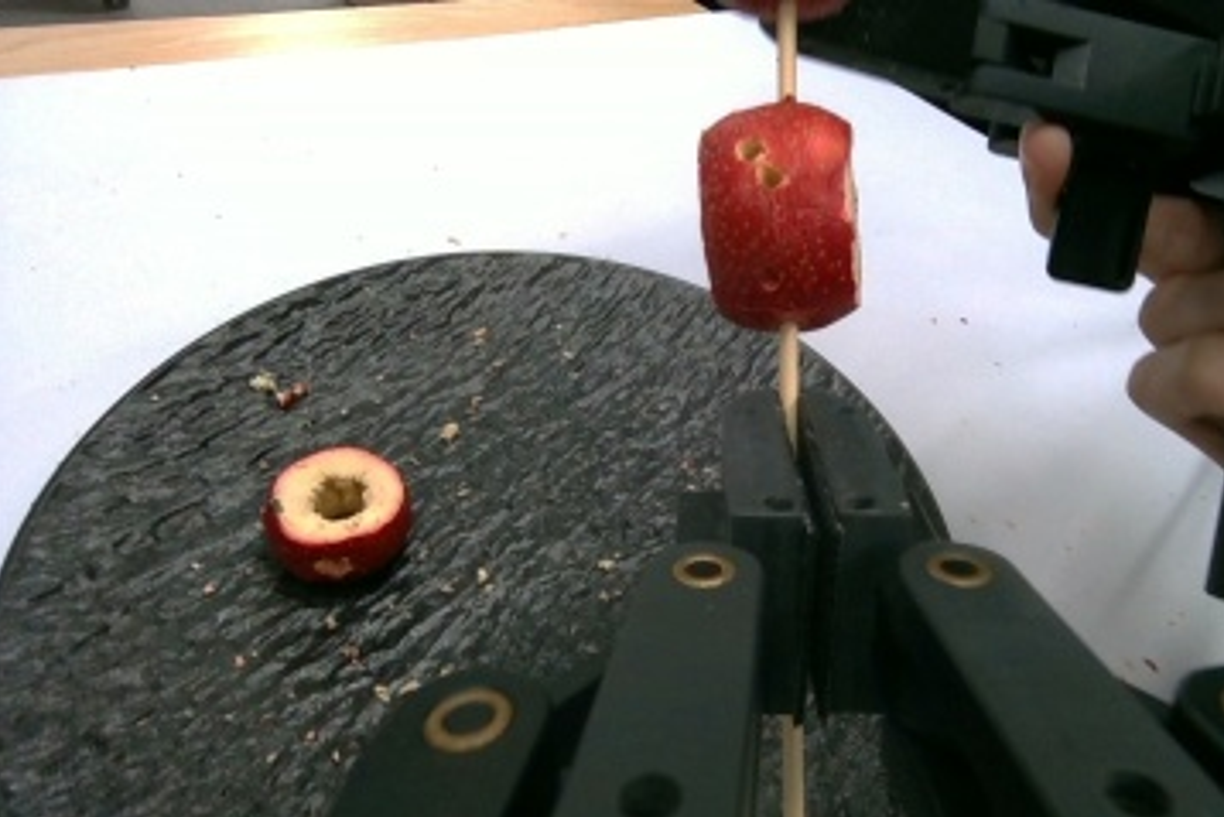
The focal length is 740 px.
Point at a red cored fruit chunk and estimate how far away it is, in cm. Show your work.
Pixel: (777, 196)
Edge pixels: (772, 104), (784, 323)
Size in pixels = √((784 - 772)² + (323 - 104)²) = 219 px
Real size ≈ 2.5 cm
Distance = focal length · real size / size in pixels = 740 · 2.5 / 219 = 8.4 cm
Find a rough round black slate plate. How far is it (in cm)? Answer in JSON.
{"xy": [196, 685], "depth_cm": 14.2}
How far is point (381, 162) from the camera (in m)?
0.302
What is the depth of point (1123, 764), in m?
0.049
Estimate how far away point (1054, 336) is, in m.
0.322
